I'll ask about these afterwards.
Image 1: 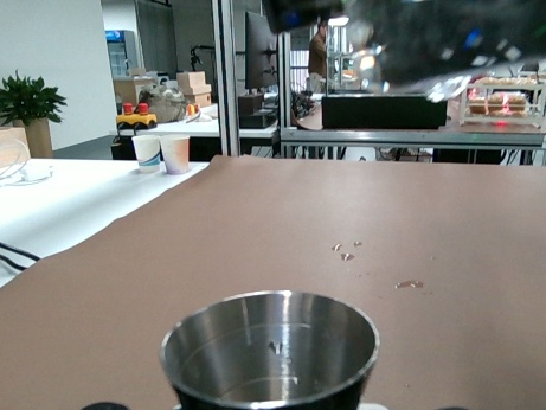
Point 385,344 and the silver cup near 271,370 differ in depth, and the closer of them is the silver cup near 271,370.
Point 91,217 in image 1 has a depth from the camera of 83 cm.
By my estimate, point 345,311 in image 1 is 13 cm from the camera.
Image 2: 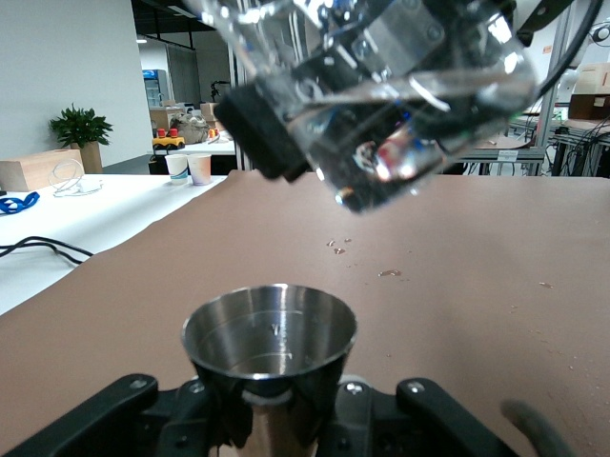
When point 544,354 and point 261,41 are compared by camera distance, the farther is point 544,354.
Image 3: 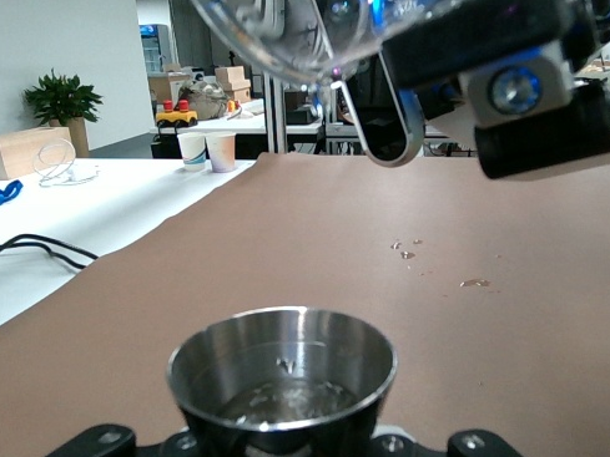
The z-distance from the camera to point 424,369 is 39 cm.
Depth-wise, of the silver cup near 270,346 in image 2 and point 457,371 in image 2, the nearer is the silver cup near 270,346 in image 2.
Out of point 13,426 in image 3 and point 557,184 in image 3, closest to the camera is point 13,426 in image 3.
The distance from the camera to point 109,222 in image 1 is 80 cm.
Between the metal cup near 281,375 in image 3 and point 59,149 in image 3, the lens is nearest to the metal cup near 281,375 in image 3.
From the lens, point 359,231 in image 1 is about 69 cm away.
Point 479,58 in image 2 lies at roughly 15 cm from the camera.
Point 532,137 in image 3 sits 14 cm from the camera.
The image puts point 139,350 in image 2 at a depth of 38 cm.
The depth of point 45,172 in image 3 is 122 cm.
